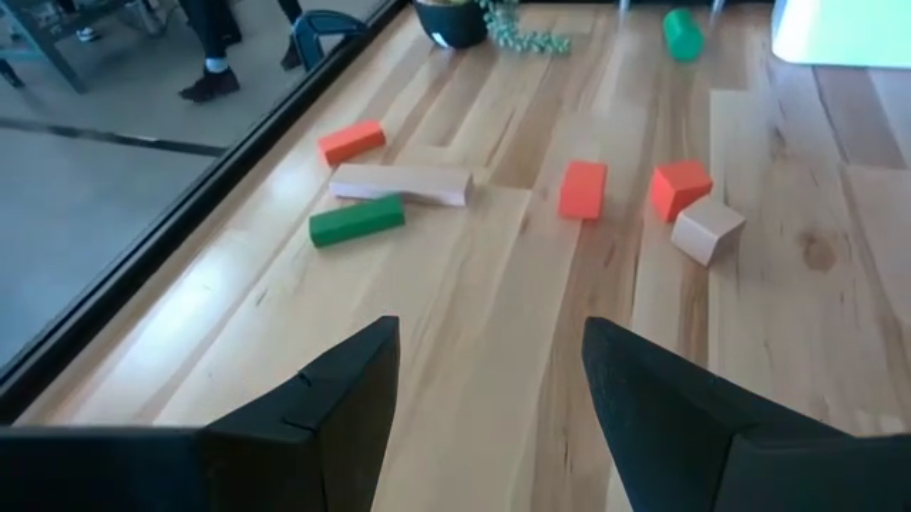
> Tell me: left or right, which way does the green bar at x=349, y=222 have to move in this photo to be in line with the gripper?
right
> For horizontal centring in the photo, must the tan cube at x=709, y=222 travel left or right?
left
